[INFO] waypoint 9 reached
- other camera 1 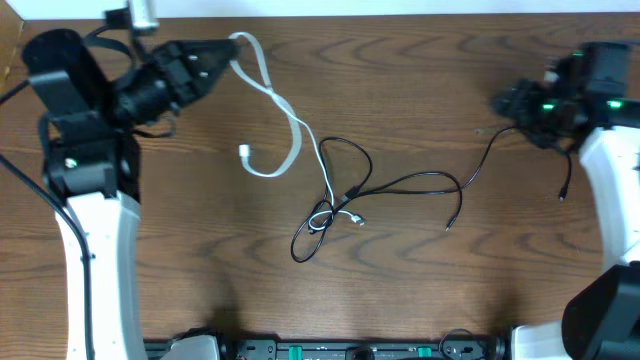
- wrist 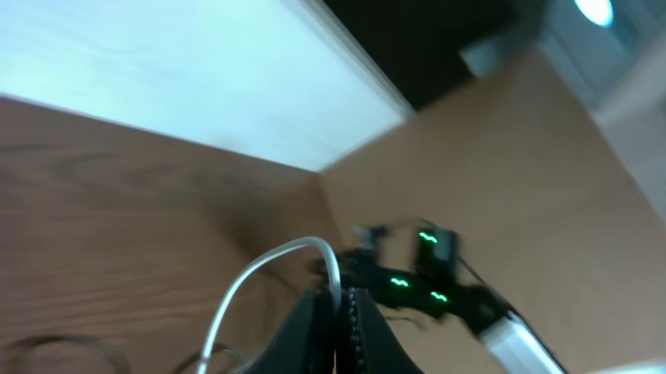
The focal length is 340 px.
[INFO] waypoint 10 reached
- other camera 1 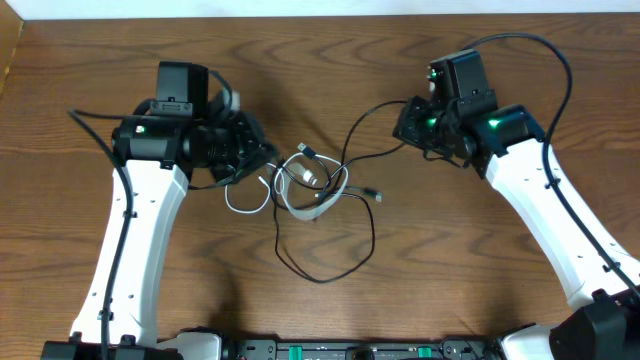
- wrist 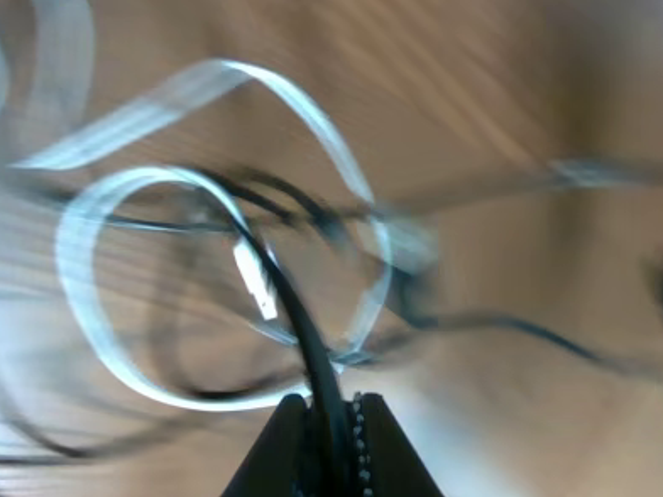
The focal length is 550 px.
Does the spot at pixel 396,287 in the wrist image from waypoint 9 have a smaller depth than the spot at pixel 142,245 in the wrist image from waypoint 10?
no

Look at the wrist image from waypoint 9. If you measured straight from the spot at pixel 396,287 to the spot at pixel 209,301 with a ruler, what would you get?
roughly 12.4 inches

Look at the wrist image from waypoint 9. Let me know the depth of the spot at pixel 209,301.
roughly 22.5 inches

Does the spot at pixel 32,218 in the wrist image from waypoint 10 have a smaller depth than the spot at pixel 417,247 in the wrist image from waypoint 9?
yes

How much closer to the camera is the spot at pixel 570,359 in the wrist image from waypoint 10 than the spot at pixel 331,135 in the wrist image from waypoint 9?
10.8 inches

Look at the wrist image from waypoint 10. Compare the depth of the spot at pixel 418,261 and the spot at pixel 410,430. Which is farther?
the spot at pixel 410,430

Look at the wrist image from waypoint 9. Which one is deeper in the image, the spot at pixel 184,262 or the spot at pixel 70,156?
the spot at pixel 184,262

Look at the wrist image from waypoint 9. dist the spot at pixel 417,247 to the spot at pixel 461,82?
roughly 26.5 inches

